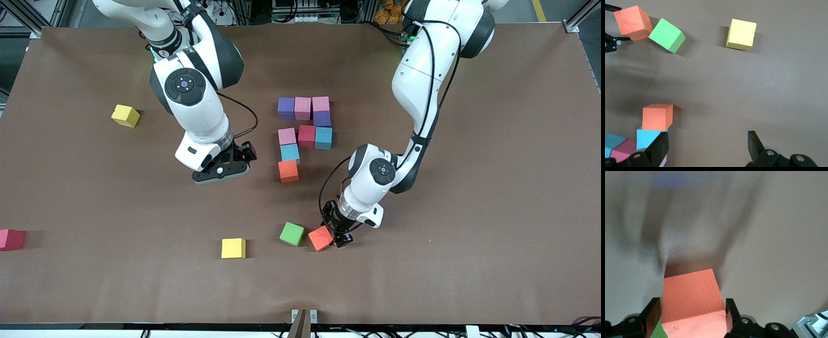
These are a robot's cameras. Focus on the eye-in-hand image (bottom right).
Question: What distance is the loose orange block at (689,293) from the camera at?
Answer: 15.1 cm

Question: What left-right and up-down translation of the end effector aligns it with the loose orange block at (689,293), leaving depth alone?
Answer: 0.2 cm to the left and 2.2 cm up

